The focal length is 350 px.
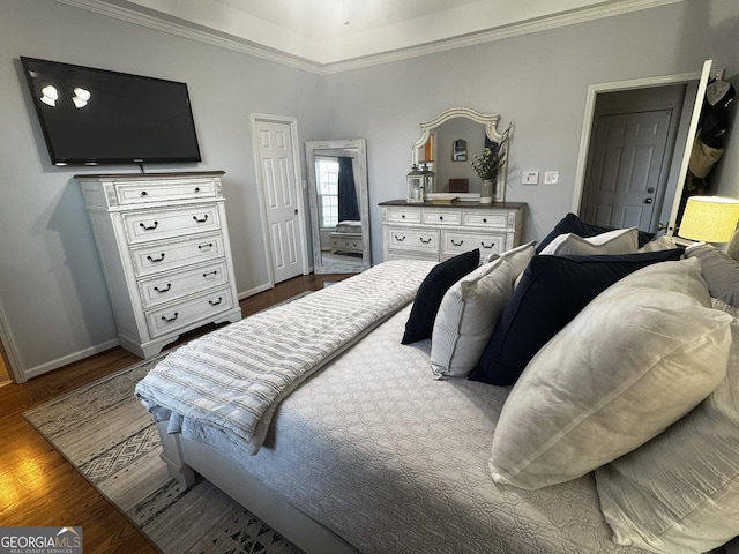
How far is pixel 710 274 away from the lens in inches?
47.3

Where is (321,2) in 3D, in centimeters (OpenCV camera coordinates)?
(-44, -255, 323)

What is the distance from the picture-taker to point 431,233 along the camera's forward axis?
12.4 ft

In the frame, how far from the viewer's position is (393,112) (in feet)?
13.5

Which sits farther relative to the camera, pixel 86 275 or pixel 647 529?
pixel 86 275

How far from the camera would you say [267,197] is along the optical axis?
4.07 m

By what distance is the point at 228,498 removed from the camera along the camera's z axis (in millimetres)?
1536

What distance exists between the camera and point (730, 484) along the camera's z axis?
1.87 ft

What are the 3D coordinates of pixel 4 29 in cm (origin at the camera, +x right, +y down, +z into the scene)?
(-227, -154, 216)

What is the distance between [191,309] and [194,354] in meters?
1.73

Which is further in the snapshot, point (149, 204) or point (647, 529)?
point (149, 204)

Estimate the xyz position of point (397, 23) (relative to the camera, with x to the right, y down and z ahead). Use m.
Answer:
(0.30, -2.71, 3.72)

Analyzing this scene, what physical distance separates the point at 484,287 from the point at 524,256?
0.45 metres

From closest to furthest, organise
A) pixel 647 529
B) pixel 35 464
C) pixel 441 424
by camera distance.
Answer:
pixel 647 529 → pixel 441 424 → pixel 35 464

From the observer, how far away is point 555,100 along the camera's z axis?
3.28m

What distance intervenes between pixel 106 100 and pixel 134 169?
501 millimetres

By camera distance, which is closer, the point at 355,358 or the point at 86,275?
the point at 355,358

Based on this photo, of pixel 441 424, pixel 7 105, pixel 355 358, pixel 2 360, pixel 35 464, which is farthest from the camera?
pixel 2 360

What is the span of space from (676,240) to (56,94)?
4263 millimetres

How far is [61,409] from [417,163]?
3.80 meters

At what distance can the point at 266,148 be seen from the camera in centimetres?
398

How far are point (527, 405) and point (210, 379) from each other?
3.39 ft

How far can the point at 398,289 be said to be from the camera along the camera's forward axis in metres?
1.95
